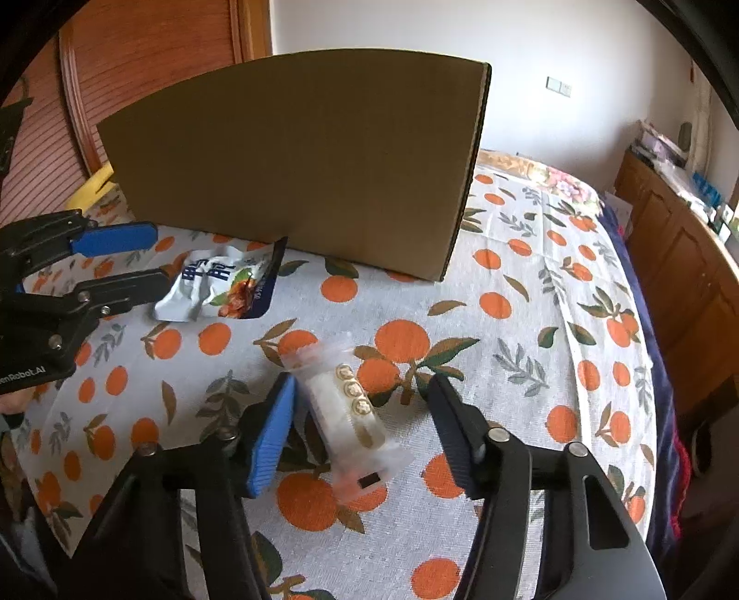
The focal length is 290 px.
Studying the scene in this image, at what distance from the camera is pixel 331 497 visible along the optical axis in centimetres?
9.6

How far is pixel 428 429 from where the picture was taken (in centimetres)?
11.4

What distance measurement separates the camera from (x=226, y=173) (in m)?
0.147

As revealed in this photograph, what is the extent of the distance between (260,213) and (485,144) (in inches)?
76.82

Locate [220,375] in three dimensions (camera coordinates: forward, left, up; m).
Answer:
(0.128, 0.072, -0.035)

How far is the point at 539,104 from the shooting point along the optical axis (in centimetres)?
118.0

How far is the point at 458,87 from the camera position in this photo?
7.9cm

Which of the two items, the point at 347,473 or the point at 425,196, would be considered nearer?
the point at 347,473

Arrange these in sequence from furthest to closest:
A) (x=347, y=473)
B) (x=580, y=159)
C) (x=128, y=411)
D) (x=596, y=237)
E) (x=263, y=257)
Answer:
(x=580, y=159)
(x=596, y=237)
(x=263, y=257)
(x=128, y=411)
(x=347, y=473)

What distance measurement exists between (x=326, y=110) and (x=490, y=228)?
15.9cm

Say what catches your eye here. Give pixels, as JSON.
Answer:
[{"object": "clear-wrapped white snack bar", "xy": [347, 411]}, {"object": "wooden sliding door", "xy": [139, 60]}]

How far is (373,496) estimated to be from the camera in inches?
3.78

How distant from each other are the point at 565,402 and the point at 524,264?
0.342ft

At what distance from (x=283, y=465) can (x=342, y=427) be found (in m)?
0.034

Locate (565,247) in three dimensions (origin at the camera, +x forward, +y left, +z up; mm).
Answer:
(197, -175, 50)

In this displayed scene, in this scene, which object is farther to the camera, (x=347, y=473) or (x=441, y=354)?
(x=441, y=354)

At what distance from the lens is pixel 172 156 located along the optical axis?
0.144 metres

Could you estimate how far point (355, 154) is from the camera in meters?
0.117
